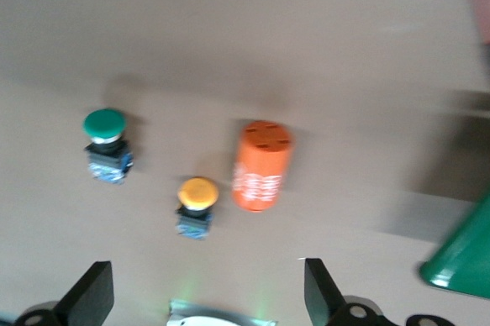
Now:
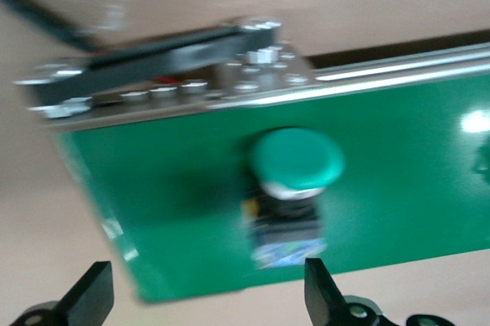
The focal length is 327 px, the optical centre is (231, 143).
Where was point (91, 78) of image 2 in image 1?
out of view
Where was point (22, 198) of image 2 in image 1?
[346, 173]
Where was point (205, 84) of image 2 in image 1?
out of view
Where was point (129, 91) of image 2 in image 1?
out of view
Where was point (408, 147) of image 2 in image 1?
out of view
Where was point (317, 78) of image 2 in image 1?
out of view
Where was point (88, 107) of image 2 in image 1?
out of view
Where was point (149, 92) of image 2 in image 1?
out of view
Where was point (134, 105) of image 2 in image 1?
out of view
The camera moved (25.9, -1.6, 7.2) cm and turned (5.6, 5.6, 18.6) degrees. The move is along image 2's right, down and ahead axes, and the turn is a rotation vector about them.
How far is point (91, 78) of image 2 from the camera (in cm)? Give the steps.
Same point in image 1: out of view, so can't triangulate
Depth by eye ~ 14.7 cm
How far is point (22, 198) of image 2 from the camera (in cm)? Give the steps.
Same point in image 1: (346, 173)
Lens distortion: small
Without the rotation = (346, 173) rotated by (-5.6, -5.6, -18.6) degrees = (321, 171)
Parallax in x = 321 - 22 = 299 px
Pixels from centre = 321 - 231 = 90 px
Depth = (focal length * move right - pixels from centre * move ahead) / parallax = (327 * 25.9 - 90 * 7.2) / 299 = (8469.3 - 648) / 299 = 7821.3 / 299 = 26.2 cm
